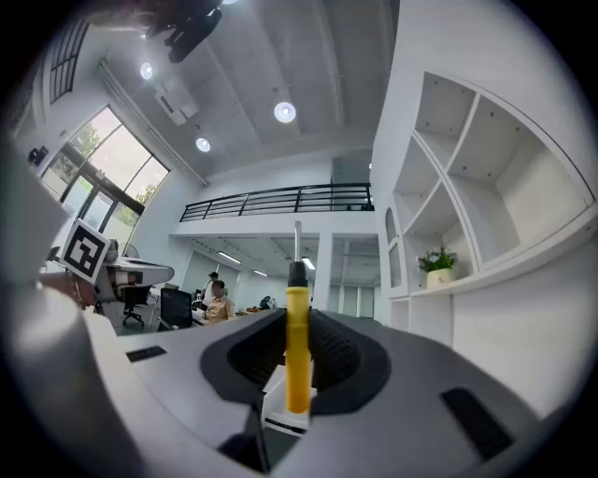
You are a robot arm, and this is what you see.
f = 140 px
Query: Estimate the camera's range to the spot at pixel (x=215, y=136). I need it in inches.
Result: Approximately 143.7 inches.
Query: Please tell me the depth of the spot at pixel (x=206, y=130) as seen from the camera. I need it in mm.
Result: Maybe 3407 millimetres.
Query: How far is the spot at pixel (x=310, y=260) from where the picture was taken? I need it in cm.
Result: Estimated at 381.9 centimetres.
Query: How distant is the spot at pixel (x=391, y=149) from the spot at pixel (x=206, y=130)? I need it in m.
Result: About 5.380 metres apart.
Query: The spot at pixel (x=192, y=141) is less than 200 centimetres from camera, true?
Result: no
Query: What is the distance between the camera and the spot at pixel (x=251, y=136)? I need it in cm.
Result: About 373.4 centimetres.
